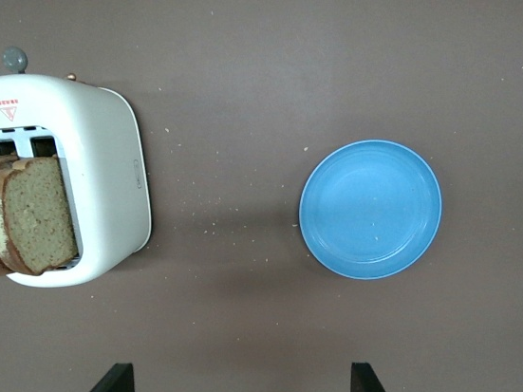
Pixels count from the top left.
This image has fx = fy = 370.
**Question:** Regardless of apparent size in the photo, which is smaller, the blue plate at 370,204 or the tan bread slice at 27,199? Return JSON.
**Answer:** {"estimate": "tan bread slice"}

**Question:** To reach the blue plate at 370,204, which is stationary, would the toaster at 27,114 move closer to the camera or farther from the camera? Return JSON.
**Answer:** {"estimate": "farther"}

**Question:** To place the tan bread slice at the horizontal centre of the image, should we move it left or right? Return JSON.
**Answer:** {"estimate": "right"}

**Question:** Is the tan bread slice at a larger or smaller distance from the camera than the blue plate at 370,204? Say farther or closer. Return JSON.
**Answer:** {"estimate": "closer"}

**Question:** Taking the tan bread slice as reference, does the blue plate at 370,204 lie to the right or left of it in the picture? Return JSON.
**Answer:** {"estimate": "right"}

